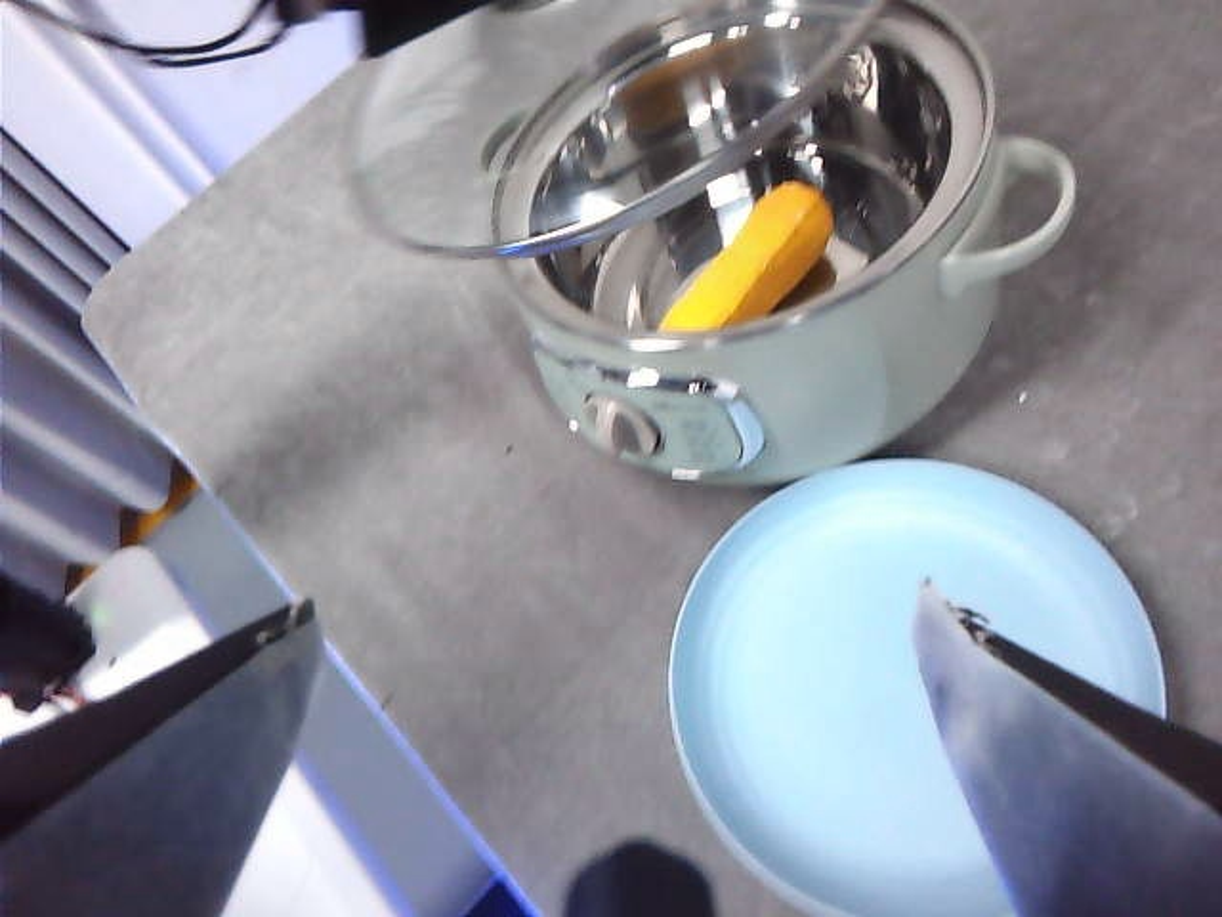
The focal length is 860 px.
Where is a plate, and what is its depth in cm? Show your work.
Location: (812, 759)
Endpoints: (751, 868), (1042, 499)
Apparent span = √((1042 - 751)² + (868 - 499)²) = 470 px
Real span ≈ 20.6 cm
Distance = focal length · real span / apparent span = 860 · 20.6 / 470 = 37.7 cm
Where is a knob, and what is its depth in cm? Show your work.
Location: (621, 428)
Endpoints: (582, 409), (658, 446)
Apparent span = √((658 - 582)² + (446 - 409)²) = 85 px
Real span ≈ 4.1 cm
Distance = focal length · real span / apparent span = 860 · 4.1 / 85 = 41.5 cm
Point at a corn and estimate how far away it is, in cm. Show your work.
Location: (783, 237)
Endpoints: (724, 248), (783, 297)
Apparent span = √((783 - 724)² + (297 - 248)²) = 77 px
Real span ≈ 3.9 cm
Distance = focal length · real span / apparent span = 860 · 3.9 / 77 = 43.6 cm
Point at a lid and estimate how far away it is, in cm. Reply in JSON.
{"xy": [600, 106], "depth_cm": 47.2}
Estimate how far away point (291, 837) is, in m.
0.45
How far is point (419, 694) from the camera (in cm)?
45.9
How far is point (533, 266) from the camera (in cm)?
41.8
